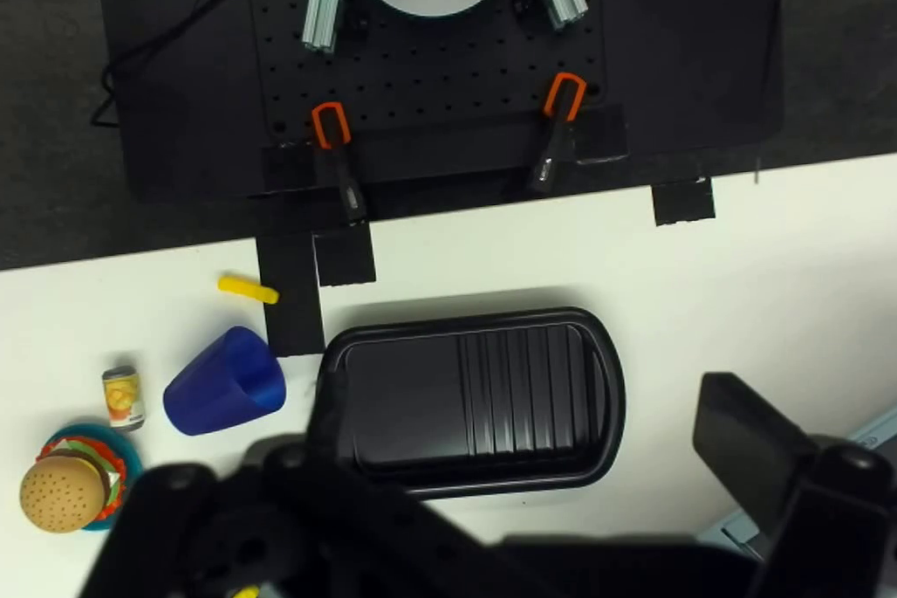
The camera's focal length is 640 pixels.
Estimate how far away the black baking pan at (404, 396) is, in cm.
54.3
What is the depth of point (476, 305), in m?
0.550
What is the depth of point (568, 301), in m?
0.545
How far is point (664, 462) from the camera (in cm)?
55.7
